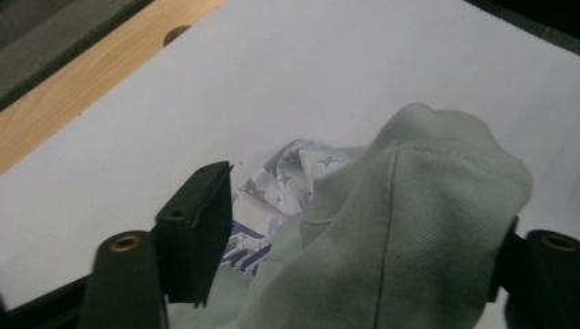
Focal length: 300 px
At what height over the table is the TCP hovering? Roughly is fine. The drop is 0.16 m.
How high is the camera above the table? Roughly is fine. The camera is at 0.26 m.
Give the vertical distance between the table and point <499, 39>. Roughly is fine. Its height is 0.00 m.
